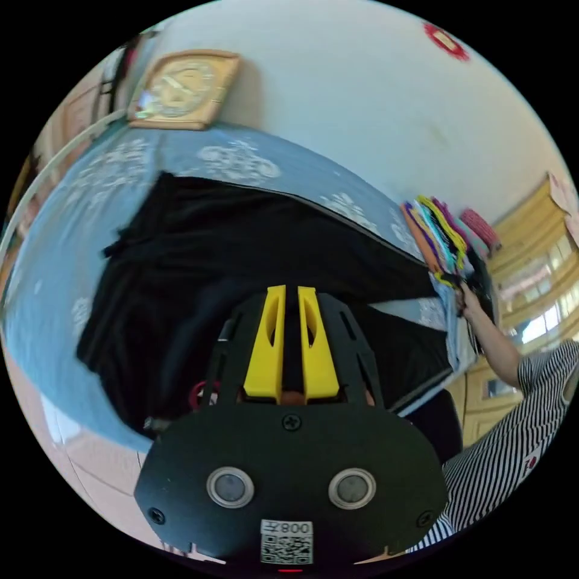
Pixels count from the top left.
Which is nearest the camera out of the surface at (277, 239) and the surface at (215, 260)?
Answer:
the surface at (215, 260)
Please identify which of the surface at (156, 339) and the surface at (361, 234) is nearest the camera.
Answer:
the surface at (156, 339)
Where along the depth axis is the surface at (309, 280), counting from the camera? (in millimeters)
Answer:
288 mm
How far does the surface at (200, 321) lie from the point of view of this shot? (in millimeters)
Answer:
196 mm
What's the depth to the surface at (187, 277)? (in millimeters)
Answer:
209 mm
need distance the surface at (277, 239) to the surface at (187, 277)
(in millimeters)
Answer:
166 mm
